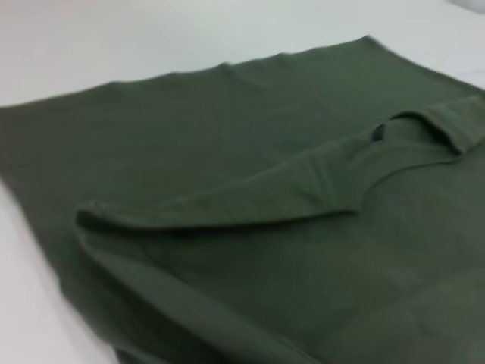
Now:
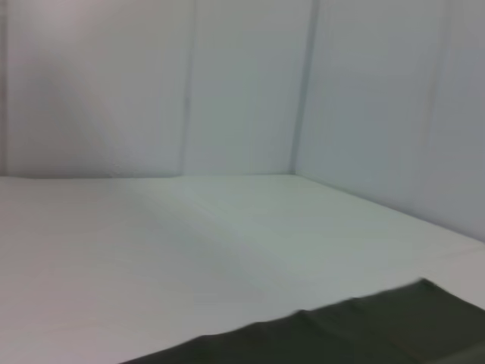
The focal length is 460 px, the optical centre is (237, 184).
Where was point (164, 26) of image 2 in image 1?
out of view
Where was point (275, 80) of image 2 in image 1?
out of view
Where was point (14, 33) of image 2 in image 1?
out of view
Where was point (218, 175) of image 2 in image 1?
out of view
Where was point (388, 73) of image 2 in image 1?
out of view
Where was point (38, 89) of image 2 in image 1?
out of view
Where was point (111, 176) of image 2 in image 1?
out of view
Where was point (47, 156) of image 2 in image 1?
out of view
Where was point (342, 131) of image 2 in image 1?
out of view
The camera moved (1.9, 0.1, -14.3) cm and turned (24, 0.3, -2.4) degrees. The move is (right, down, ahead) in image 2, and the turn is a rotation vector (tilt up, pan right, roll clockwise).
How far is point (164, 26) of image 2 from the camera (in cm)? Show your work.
In image 1: out of view, so can't triangulate
Depth ≈ 100.7 cm
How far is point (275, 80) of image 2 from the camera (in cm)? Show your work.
In image 1: out of view, so can't triangulate
Depth ≈ 121.4 cm
